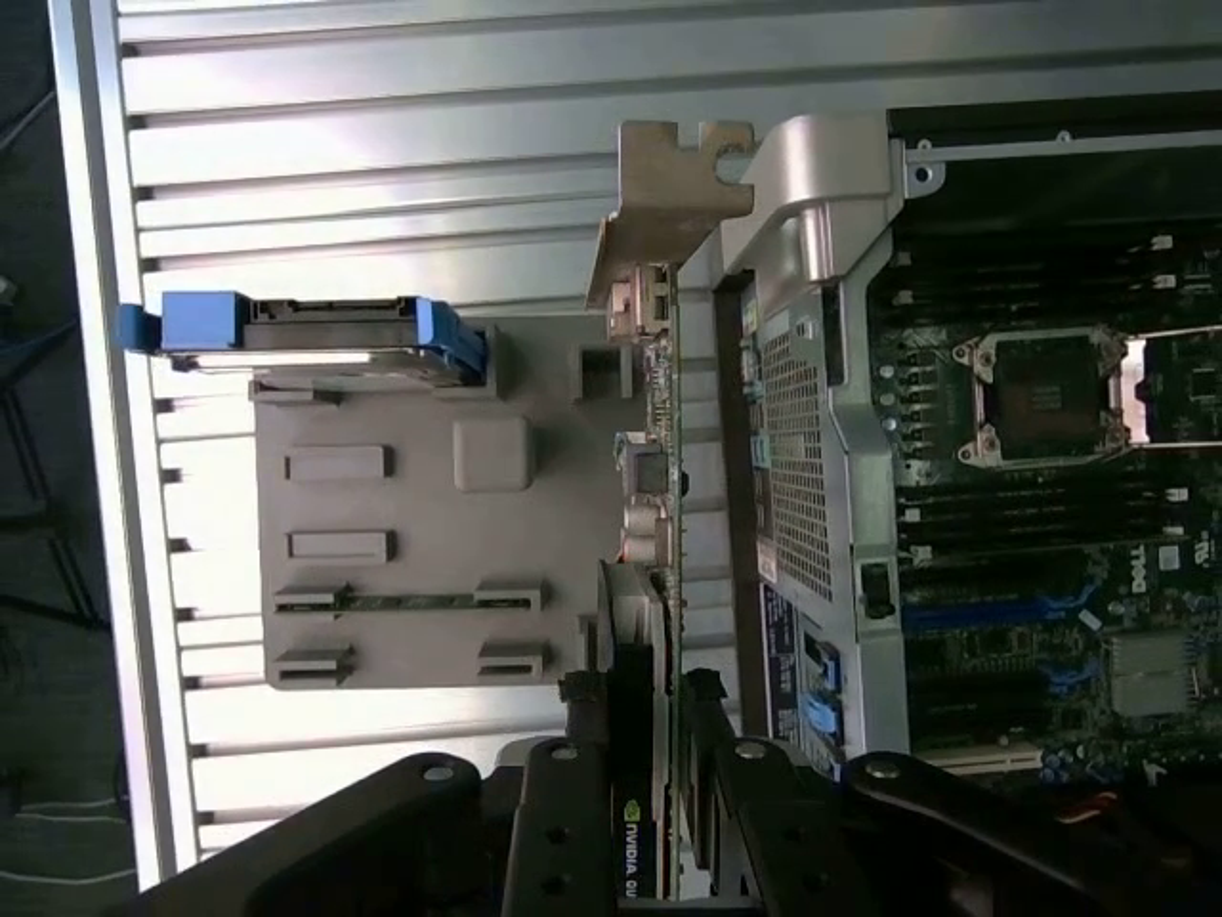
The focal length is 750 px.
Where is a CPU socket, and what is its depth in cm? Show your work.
Pixel: (1045, 386)
Endpoints: (974, 401), (1119, 395)
Size in the image = sqrt((1119 - 974)^2 + (401 - 395)^2) = 145 px
Physical size ≈ 8.2 cm
Distance = focal length * physical size / size in the image = 750 * 8.2 / 145 = 42.4 cm
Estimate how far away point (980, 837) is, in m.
0.086
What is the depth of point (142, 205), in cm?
42.4
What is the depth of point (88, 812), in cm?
128.9
